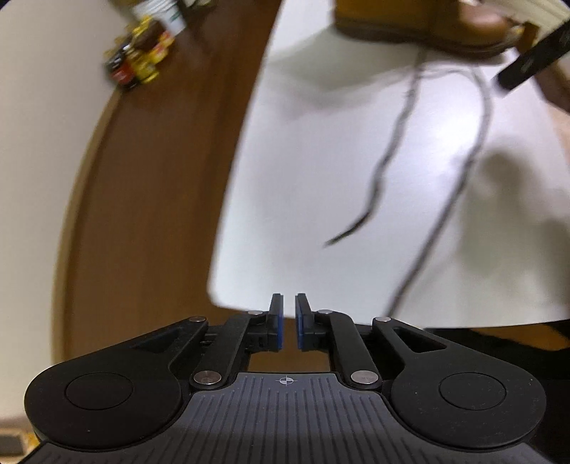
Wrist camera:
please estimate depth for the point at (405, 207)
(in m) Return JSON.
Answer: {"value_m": 0.233}
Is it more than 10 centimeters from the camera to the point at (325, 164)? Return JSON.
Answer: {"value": true}
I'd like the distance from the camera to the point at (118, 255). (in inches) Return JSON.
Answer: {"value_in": 44.8}
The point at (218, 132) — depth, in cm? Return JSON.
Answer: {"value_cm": 118.0}
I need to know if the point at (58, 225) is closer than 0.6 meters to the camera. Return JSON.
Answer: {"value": false}
